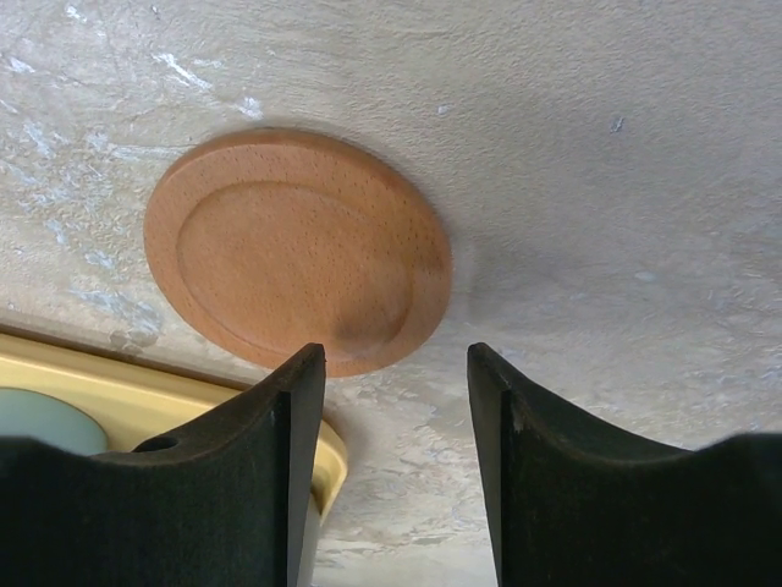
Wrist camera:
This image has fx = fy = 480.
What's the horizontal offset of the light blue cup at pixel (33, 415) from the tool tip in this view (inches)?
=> 6.1 left
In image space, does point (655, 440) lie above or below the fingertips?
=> below
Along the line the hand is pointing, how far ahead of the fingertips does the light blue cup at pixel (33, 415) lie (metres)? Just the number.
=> 0.007
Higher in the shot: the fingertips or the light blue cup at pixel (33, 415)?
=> the fingertips
